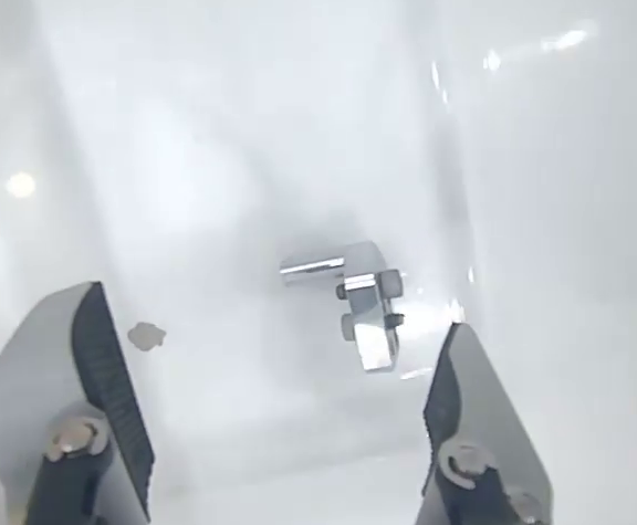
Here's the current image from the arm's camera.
Camera-to-point at (489, 198) range?
a: 4.6 cm b: 9.5 cm c: 19.4 cm
c

how far apart the point at (489, 198) and the point at (629, 14)
a: 3.8 cm b: 1.0 cm c: 7.2 cm d: 2.0 cm
c

How far is the point at (494, 60) away from the point at (418, 253)?
a: 10.7 cm b: 6.7 cm
b

How far is the point at (459, 181) away from the point at (320, 499)?
a: 20.2 cm b: 8.5 cm c: 31.1 cm d: 13.1 cm
d

Tell me if the point at (483, 223) is beyond 10 cm from the camera.
a: Yes b: No
a

